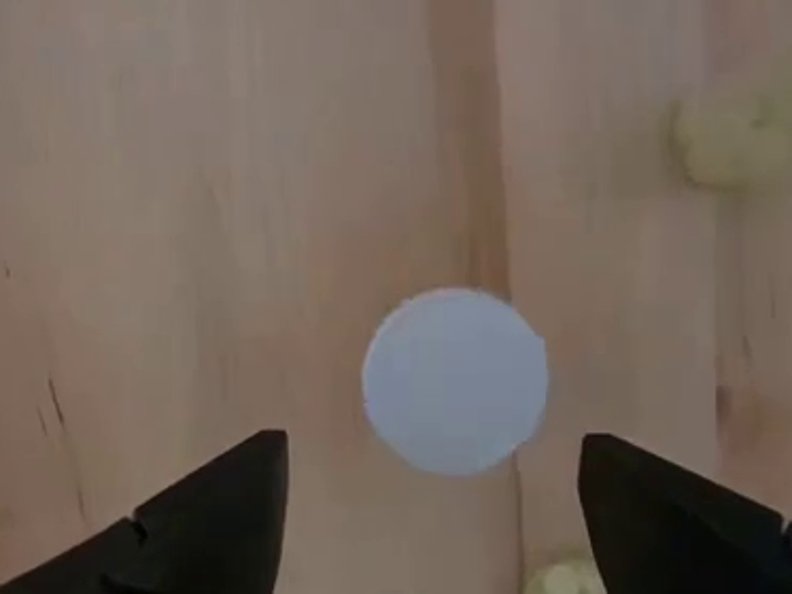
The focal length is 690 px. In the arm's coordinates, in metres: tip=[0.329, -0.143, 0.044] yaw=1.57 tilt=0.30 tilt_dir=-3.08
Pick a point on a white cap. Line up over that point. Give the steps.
White cap: pixel (453, 372)
Spot straight below the gripper: (444, 469)
Offset right in the image ≈ 0.001 m
Offset up in the image ≈ 0.016 m
Image right, in the arm's axes = (cos(yaw), sin(yaw)) = (cos(1.57), sin(1.57)) = (0.001, 1.000)
Image up, in the arm's axes = (-sin(yaw), cos(yaw)) = (-1.000, 0.001)
Move = offset right × image right + offset up × image up = 0.001 × (0.001, 1.000) + 0.016 × (-1.000, 0.001) = (-0.016, 0.001) m
New position = tip + move = (0.329, -0.143) + (-0.016, 0.001) = (0.313, -0.142) m
Length of the move = √((-0.016)² + 0.001²) = 0.016 m
Lined up before the move (within 0.02 m)? 0.016 < 0.02, so yes
